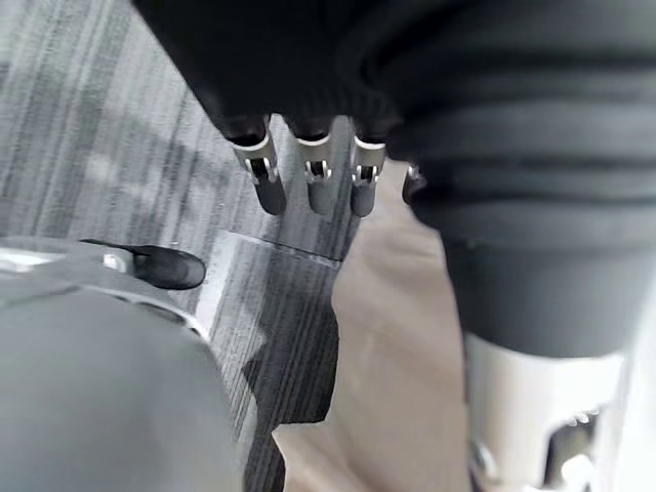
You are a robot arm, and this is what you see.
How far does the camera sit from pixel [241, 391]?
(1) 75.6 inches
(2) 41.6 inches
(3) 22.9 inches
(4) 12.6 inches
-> (3) 22.9 inches
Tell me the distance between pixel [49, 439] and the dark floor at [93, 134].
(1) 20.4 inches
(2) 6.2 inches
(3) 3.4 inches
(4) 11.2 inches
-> (1) 20.4 inches
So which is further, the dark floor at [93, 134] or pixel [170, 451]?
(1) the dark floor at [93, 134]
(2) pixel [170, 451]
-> (1) the dark floor at [93, 134]
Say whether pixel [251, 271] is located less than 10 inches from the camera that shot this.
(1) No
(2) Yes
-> (1) No
